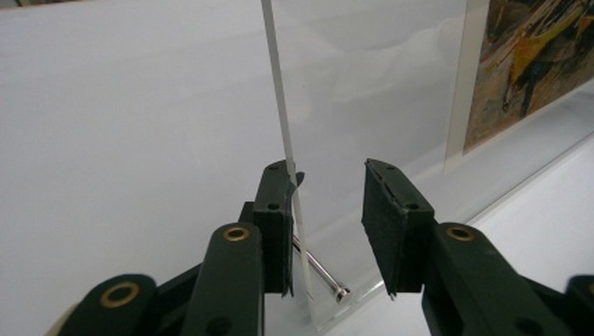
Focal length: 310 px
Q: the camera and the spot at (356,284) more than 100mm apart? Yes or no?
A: Yes.
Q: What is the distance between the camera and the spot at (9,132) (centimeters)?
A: 20.5cm.
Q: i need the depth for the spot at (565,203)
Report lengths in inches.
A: 8.1in.
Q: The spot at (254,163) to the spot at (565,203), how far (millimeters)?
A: 213mm.
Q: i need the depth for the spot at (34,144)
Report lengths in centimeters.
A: 20.0cm.
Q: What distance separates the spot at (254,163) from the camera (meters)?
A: 0.205m.
